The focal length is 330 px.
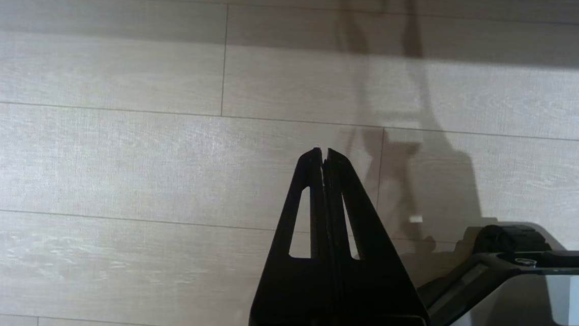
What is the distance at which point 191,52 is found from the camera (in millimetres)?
586

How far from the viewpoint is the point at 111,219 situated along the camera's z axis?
602mm

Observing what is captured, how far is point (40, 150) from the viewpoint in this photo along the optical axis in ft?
1.978

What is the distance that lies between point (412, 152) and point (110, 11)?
58.2 centimetres

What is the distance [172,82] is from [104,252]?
1.102 feet

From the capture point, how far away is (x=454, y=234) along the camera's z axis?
57.9 centimetres

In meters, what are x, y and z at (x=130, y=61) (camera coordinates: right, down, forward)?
(-0.281, -0.178, 0.590)

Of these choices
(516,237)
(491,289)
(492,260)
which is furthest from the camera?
(516,237)

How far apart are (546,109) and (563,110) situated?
1.13 inches

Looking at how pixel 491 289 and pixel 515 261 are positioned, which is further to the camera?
pixel 515 261

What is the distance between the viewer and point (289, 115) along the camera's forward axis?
583 millimetres

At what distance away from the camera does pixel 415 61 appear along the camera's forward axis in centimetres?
57.1

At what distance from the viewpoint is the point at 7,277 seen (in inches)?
24.15

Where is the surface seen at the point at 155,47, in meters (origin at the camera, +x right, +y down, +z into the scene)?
(-0.235, -0.203, 0.588)

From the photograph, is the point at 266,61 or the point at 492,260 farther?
the point at 266,61

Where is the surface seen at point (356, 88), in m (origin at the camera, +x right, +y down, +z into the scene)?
(0.117, -0.130, 0.577)

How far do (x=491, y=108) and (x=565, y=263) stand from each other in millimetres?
302

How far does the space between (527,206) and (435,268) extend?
0.195 meters

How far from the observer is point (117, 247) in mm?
603

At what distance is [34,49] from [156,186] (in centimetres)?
32.3

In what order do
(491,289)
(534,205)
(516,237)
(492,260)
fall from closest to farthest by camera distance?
(491,289)
(492,260)
(516,237)
(534,205)

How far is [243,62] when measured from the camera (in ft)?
1.912

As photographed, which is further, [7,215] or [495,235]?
[7,215]
